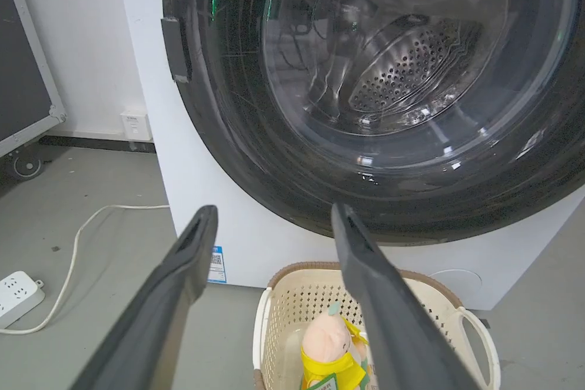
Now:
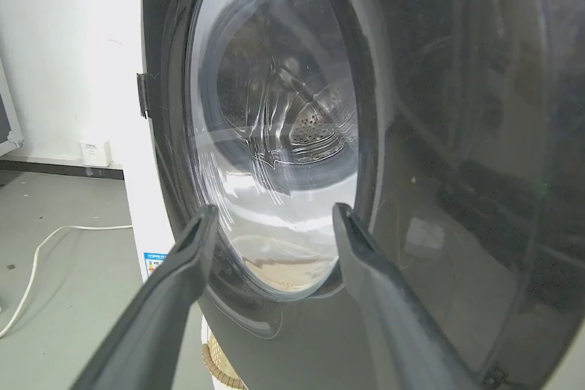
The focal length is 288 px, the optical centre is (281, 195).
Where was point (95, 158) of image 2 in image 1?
[137, 131]
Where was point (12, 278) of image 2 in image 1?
[56, 262]
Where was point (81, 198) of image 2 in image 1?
[125, 174]
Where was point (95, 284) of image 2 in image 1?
[138, 270]
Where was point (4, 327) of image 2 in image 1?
[46, 316]
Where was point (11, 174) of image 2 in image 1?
[58, 150]
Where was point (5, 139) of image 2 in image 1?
[46, 114]
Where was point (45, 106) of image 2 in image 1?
[84, 78]
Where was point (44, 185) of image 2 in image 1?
[89, 160]
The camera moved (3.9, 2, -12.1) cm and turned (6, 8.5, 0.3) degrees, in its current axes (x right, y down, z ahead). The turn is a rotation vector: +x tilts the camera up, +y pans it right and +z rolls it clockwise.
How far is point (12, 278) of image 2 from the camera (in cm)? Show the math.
Same point in image 1: (56, 262)
Lens distortion: too large to triangulate
Depth ≈ 68.1 cm
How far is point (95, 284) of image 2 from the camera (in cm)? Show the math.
Same point in image 1: (138, 270)
Lens distortion: small
Without the rotation = (138, 270) rotated by (-6, -8.5, -0.3) degrees = (74, 313)
Parallax in y = 313 - 284 = 29 px
Pixels from centre = 313 - 195 = 118 px
Depth = (focal length × move down - pixels from centre × move ahead) / parallax = (288 × 2 - 118 × (-12.1)) / 29 = (576 - (-1427.8)) / 29 = 2003.8 / 29 = 69.1 cm
